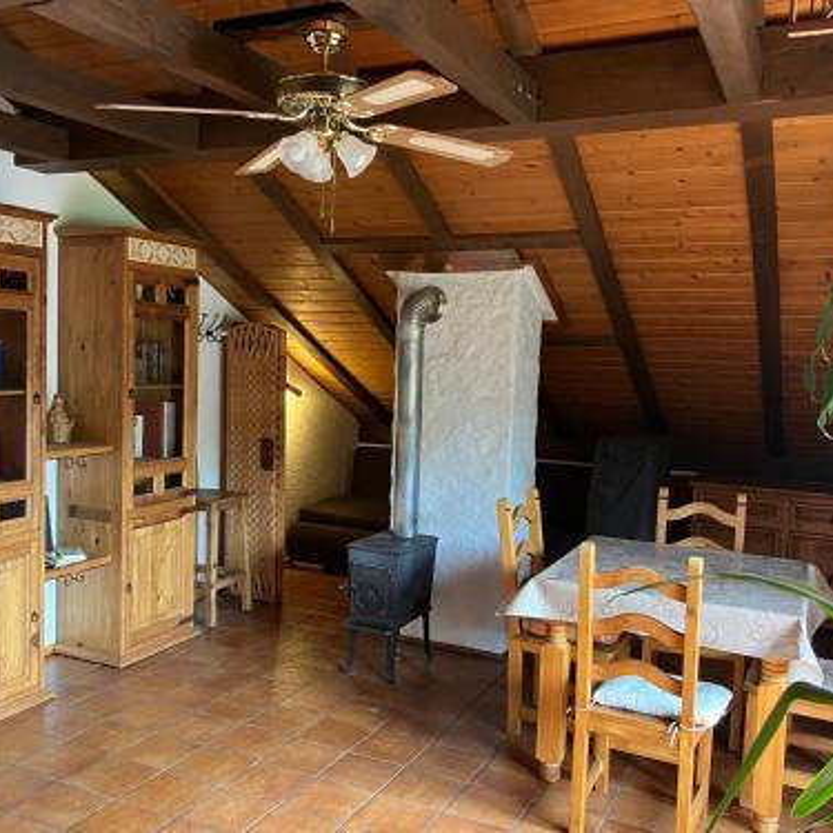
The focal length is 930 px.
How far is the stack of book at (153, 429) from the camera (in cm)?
480.1
